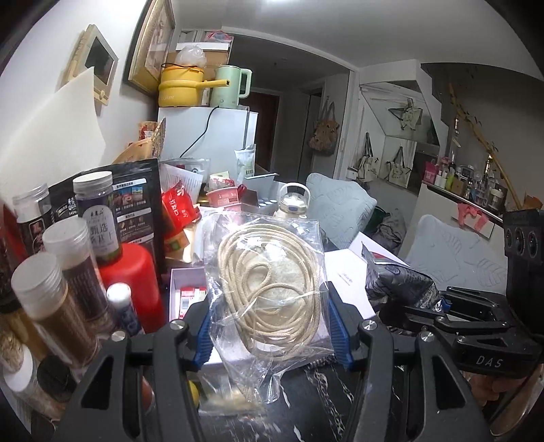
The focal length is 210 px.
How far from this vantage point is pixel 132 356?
5.8 centimetres

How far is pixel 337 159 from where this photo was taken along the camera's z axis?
6.485ft

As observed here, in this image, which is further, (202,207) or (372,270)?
(202,207)

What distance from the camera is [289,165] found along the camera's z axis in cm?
350.1

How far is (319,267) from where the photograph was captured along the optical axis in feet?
0.400

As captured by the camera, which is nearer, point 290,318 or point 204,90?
point 290,318

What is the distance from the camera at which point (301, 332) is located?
0.101 metres

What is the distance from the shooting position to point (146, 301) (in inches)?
9.96

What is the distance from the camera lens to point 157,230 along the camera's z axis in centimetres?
36.0

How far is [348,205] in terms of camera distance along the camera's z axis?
77.1 cm

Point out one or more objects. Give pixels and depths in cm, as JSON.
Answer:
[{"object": "red canister", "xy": [133, 272], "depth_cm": 22.9}]

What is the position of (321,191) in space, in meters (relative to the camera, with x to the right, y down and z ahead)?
(0.233, -0.176, 0.924)

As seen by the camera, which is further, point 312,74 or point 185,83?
point 312,74

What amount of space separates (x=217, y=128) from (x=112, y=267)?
0.894m

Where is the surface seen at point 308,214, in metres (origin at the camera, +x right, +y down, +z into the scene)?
(0.175, -0.070, 0.956)

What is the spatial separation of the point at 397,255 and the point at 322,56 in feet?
6.780

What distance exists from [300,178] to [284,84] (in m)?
1.637

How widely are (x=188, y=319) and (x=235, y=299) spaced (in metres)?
0.026
